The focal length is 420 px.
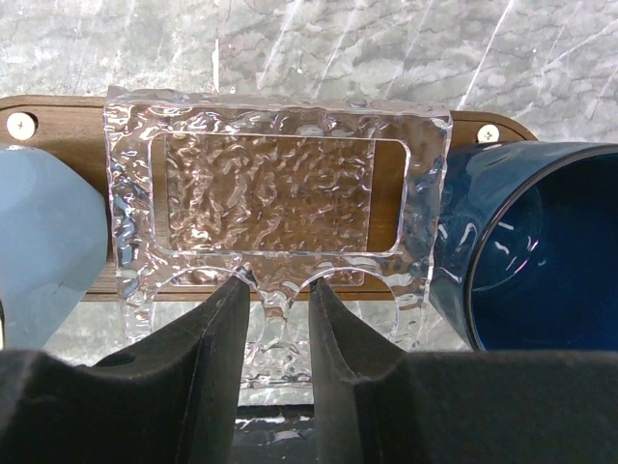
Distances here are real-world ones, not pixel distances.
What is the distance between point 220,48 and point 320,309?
0.526 ft

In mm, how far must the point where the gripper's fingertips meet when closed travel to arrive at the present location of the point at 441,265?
59

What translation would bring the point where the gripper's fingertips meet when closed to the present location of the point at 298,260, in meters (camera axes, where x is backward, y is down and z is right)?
(0.006, -0.008, 0.008)

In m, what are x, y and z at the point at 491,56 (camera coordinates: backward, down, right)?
(-0.231, -0.096, 0.100)

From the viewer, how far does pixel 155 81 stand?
212 millimetres

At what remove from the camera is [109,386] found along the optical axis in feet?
0.140

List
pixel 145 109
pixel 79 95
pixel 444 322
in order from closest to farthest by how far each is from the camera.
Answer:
1. pixel 145 109
2. pixel 79 95
3. pixel 444 322

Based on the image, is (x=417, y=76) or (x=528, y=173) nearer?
(x=528, y=173)

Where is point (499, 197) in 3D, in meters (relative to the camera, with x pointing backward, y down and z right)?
(-0.134, -0.011, 0.060)

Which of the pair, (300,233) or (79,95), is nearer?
(300,233)

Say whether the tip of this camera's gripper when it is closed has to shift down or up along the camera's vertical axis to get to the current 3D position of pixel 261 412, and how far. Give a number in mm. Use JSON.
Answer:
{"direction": "down", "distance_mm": 100}

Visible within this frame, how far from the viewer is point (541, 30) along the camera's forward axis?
23.0 cm

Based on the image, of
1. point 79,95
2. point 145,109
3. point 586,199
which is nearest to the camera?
point 145,109

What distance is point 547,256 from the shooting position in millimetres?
212

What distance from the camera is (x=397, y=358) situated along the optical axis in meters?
0.076

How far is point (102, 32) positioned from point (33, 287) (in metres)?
0.150

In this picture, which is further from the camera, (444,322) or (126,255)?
(444,322)

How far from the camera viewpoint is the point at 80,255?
145 mm

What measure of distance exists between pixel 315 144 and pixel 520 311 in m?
0.137

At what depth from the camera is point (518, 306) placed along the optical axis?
20.5 cm

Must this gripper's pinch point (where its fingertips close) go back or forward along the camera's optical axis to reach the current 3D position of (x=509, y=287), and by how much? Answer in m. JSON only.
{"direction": "forward", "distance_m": 0.070}

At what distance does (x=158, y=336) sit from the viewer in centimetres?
8.7

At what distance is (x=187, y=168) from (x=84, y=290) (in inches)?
2.85

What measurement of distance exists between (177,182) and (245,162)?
0.022 m

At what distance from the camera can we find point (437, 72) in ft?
0.752

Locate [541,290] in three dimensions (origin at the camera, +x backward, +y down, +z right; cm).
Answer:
(-20.5, 2.8, 11.1)

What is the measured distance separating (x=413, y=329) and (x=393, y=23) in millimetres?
157
